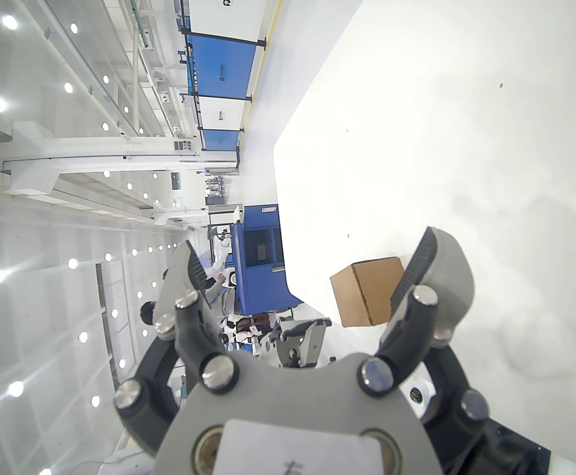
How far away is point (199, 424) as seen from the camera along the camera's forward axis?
49 millimetres

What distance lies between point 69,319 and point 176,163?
352.2 cm

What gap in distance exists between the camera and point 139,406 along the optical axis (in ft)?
0.181

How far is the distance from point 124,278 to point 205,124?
413.8 cm

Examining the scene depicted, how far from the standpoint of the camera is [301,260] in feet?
2.269

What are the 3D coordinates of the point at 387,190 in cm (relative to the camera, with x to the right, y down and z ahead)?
(14.8, -5.3, 34.2)

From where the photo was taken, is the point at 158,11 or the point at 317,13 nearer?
the point at 317,13

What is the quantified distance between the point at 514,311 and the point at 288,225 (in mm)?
642

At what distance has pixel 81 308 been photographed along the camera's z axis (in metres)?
3.574

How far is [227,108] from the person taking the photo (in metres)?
4.441

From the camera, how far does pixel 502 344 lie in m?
0.205

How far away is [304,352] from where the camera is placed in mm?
244

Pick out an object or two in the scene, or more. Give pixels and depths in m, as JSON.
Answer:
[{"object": "box", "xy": [366, 292], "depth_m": 0.289}]

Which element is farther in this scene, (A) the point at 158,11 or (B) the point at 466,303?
(A) the point at 158,11

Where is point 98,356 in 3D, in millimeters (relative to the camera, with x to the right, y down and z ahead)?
(-3782, 2576, 3683)

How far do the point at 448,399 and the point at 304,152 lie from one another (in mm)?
617

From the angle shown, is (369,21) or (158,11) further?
(158,11)

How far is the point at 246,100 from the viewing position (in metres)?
4.299
